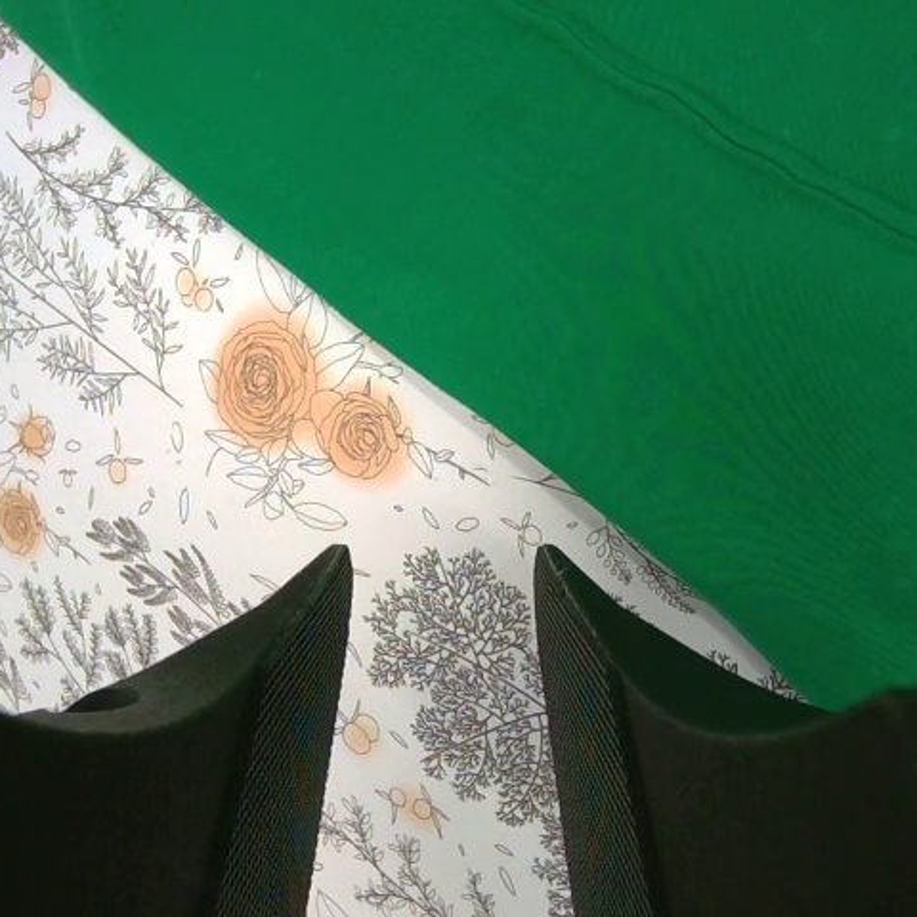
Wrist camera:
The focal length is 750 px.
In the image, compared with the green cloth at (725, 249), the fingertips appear lower.
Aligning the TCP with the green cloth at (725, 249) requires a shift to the right.
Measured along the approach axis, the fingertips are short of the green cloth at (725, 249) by 7.1cm.
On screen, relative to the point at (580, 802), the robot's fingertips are higher.
